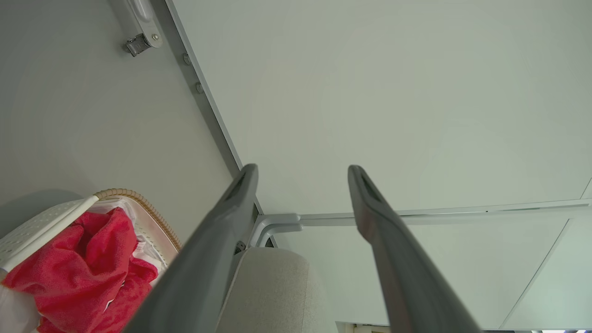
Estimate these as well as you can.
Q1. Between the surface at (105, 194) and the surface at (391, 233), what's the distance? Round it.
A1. 15 inches.

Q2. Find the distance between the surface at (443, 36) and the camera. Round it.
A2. 20 inches.

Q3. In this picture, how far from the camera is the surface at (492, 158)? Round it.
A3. 25 inches.

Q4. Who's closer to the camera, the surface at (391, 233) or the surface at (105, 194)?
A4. The surface at (391, 233).

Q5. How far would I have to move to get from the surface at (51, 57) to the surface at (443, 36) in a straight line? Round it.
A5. 30 inches.

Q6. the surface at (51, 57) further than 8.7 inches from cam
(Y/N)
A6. Y.

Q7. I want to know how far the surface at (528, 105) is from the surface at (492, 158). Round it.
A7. 7 inches.

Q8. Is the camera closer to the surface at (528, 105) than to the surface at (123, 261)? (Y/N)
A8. N.

